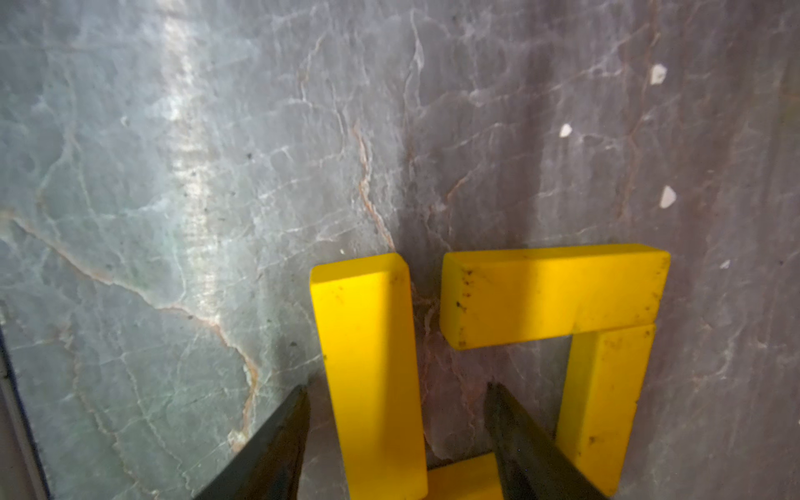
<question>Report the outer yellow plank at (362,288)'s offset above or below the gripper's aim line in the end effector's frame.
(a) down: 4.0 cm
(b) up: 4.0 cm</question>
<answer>b</answer>
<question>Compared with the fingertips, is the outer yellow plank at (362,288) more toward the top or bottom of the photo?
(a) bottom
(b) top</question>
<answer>b</answer>
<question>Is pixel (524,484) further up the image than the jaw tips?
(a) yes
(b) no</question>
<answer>b</answer>
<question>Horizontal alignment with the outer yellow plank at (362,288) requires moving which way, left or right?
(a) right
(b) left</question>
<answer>b</answer>
